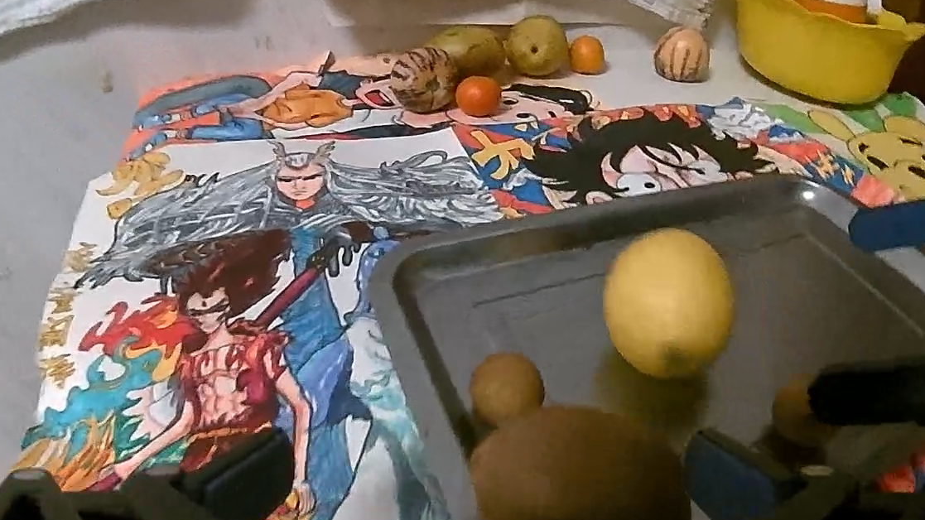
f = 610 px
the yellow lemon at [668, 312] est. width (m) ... 0.05
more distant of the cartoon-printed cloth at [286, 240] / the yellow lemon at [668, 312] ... cartoon-printed cloth
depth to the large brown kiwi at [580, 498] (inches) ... 6
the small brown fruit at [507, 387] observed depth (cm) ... 22
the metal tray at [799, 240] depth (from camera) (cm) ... 33
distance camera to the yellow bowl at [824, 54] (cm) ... 47
